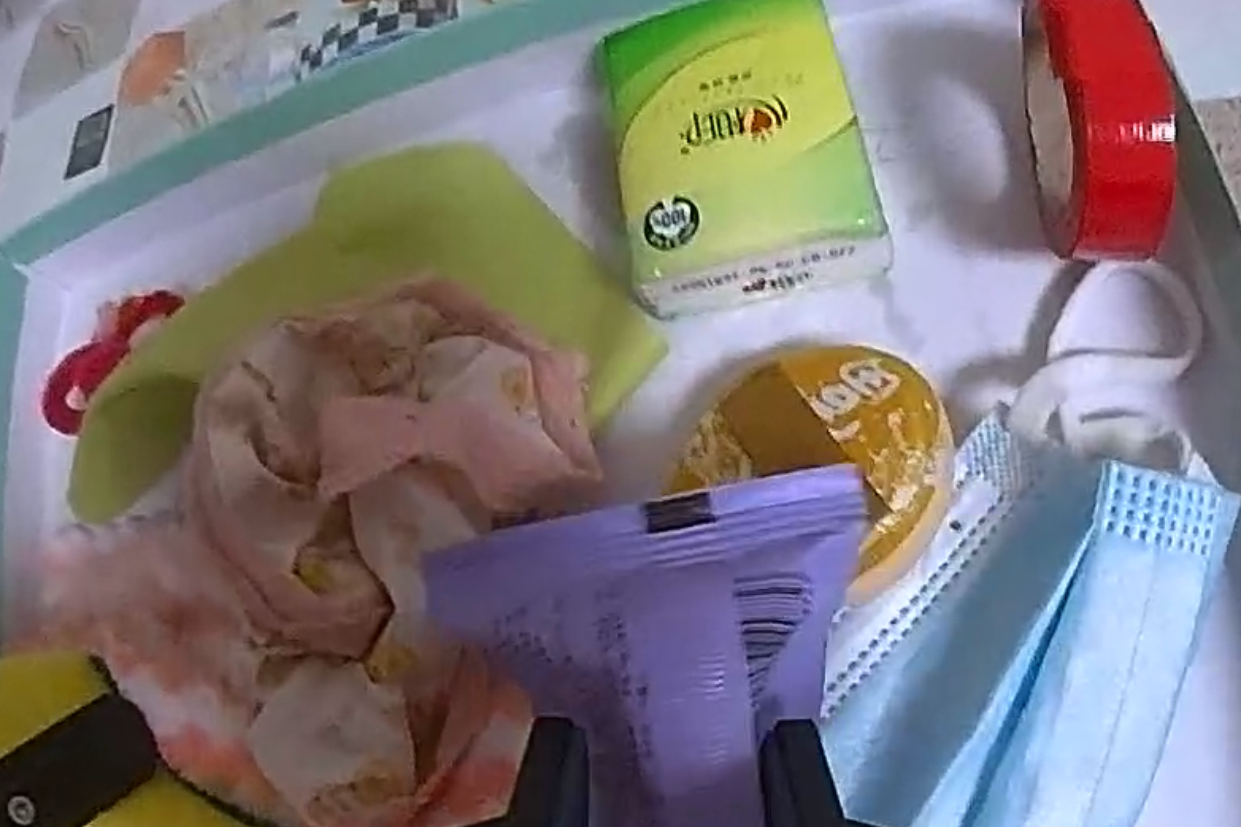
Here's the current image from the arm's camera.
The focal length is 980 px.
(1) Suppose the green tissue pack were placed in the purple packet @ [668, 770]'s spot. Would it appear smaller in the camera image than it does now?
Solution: no
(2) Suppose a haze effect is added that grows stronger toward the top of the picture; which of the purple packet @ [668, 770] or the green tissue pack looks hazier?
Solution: the green tissue pack
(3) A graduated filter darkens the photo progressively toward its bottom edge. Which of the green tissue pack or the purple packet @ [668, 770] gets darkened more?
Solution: the purple packet
